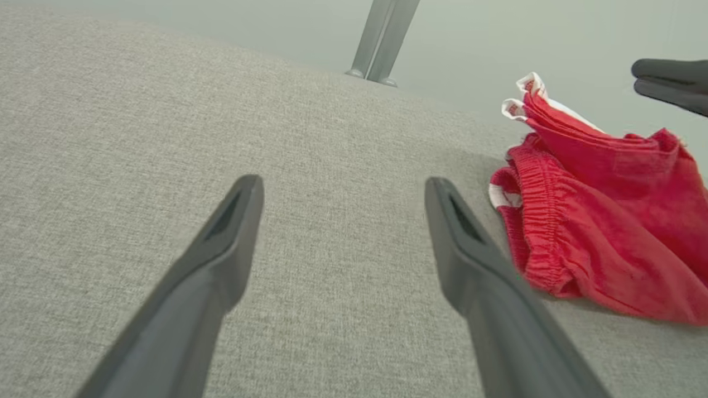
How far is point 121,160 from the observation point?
0.740ft

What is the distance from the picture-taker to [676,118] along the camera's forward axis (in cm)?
86.8

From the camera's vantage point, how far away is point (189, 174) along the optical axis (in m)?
0.23

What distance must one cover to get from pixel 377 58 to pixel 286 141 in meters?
0.51

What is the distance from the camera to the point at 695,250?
10.14 inches

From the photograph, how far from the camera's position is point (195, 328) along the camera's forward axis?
6.8 cm

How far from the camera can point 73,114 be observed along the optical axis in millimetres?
240

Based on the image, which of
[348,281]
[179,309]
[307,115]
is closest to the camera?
[179,309]

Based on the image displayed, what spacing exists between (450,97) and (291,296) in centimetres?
68.9

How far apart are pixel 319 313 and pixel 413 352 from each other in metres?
0.05

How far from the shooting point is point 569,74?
2.571ft

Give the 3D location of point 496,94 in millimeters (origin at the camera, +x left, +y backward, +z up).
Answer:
(-284, -804, 210)

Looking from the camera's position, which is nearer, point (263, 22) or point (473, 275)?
point (473, 275)

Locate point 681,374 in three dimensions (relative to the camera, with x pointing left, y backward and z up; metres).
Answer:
(-0.190, -0.243, -0.102)

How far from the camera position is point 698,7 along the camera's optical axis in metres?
0.71

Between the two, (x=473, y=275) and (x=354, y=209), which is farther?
(x=354, y=209)

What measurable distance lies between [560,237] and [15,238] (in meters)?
0.29
